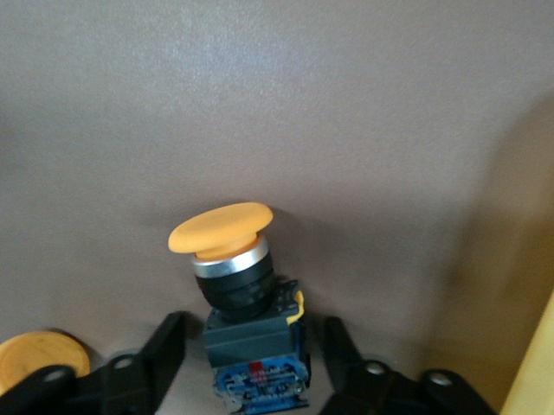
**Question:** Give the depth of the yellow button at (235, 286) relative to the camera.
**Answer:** ~115 mm

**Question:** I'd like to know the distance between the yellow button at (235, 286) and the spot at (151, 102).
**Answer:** ~82 mm

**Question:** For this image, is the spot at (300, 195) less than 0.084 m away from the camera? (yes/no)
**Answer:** No

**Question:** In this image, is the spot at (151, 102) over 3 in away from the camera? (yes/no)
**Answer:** Yes

